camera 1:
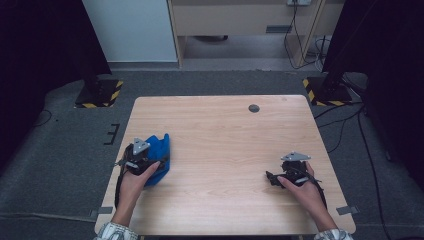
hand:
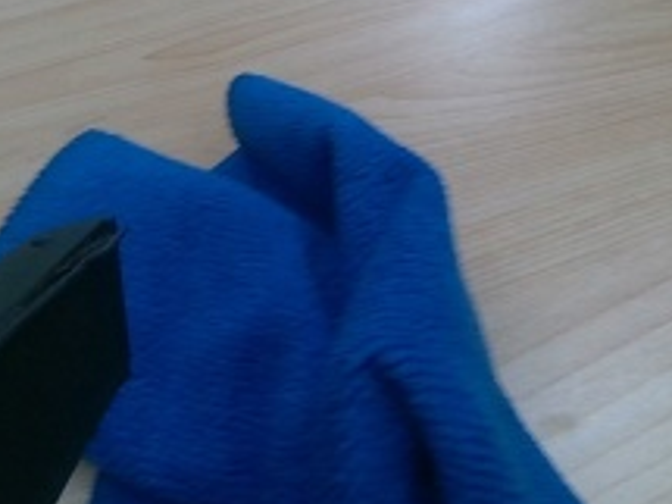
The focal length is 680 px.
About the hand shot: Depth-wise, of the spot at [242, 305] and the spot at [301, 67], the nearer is the spot at [242, 305].
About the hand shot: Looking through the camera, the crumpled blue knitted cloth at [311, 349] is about 16 cm away.
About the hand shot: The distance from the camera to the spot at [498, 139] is 22 cm.
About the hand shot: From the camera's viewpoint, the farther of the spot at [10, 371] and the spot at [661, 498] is the spot at [661, 498].
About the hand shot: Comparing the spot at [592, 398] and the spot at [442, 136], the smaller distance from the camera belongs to the spot at [592, 398].
